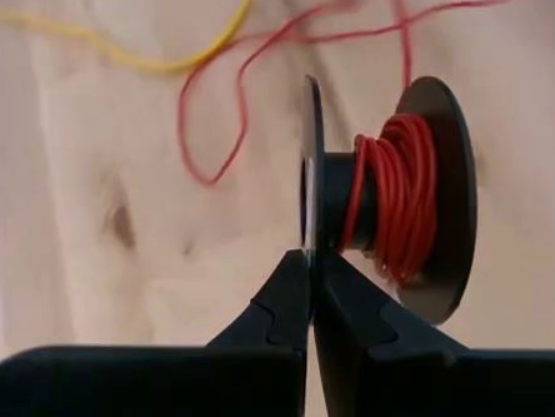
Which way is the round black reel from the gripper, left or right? Right.
